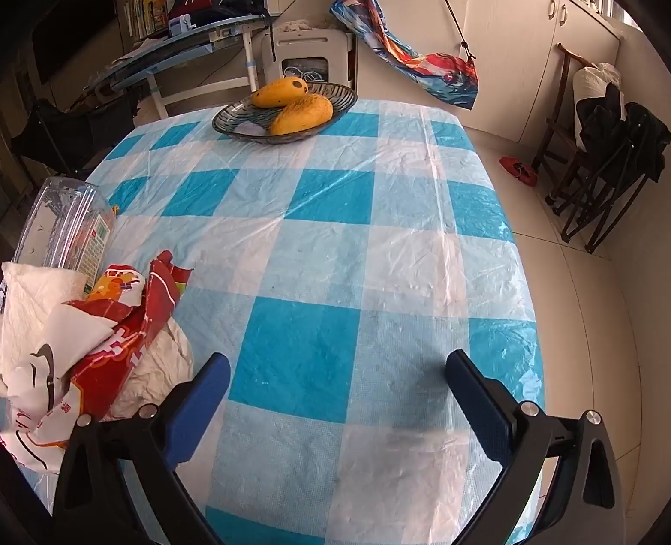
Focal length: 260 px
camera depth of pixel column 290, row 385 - 10.1 centimetres
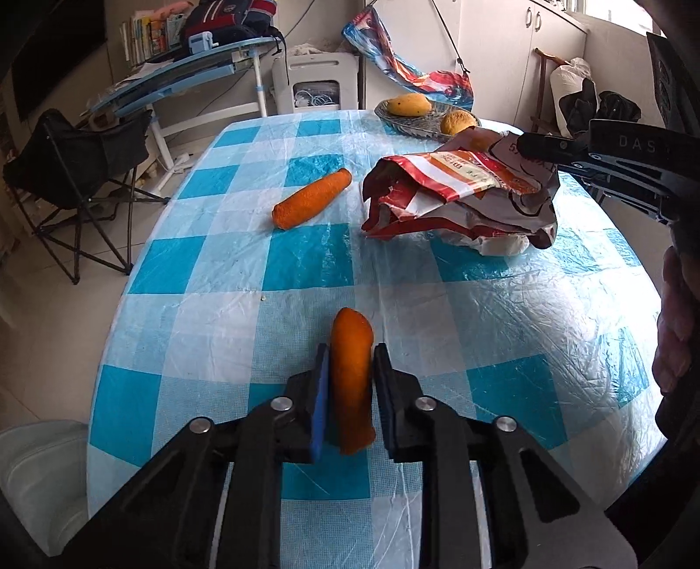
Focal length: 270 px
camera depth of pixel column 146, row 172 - 107.3 centimetres
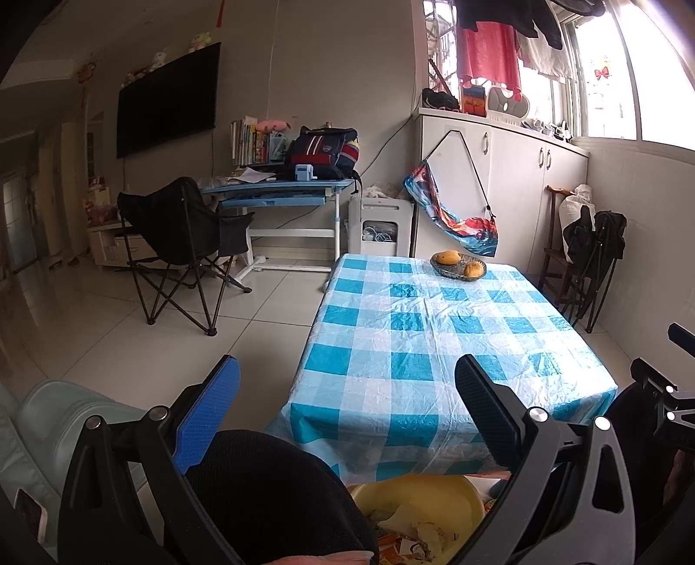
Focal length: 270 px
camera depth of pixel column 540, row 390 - 26.4 centimetres
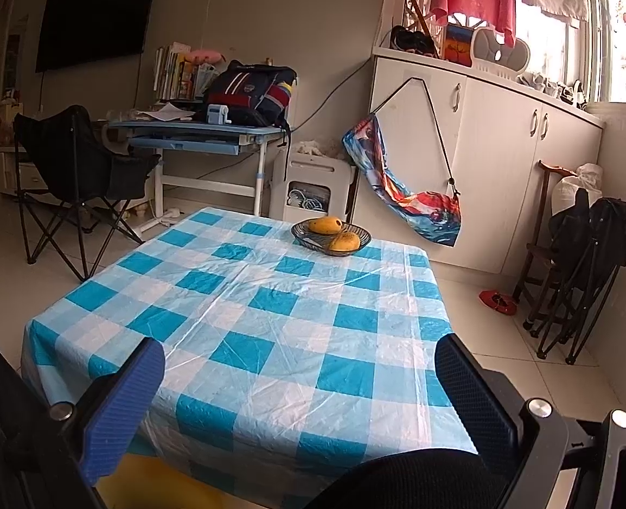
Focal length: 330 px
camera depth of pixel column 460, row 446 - 23.2 centimetres
